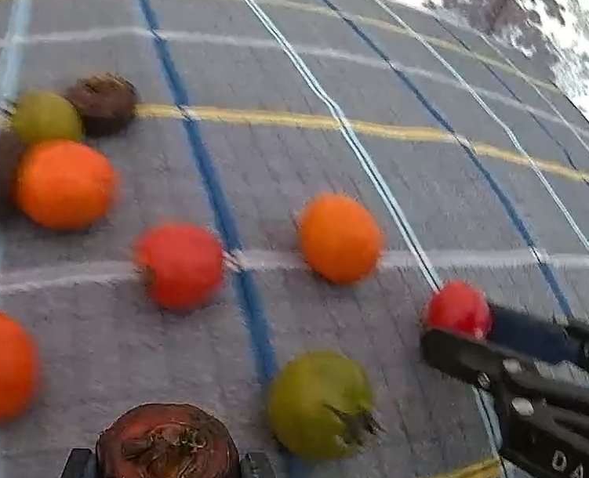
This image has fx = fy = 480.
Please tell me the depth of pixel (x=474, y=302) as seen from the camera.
0.204 m, roughly.
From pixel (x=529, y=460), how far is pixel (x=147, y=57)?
About 0.306 m, straight-line.
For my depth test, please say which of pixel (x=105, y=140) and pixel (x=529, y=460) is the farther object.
That's pixel (x=105, y=140).
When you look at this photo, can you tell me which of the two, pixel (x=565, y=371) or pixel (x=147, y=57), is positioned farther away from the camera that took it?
Pixel (x=147, y=57), I'd say.
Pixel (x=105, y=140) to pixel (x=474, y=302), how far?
Roughly 0.192 m in a straight line.
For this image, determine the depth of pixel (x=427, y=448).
It's roughly 0.177 m from the lens.
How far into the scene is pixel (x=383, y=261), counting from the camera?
Estimated at 0.237 m.
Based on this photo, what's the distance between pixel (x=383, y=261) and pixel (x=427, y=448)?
Close to 0.093 m.
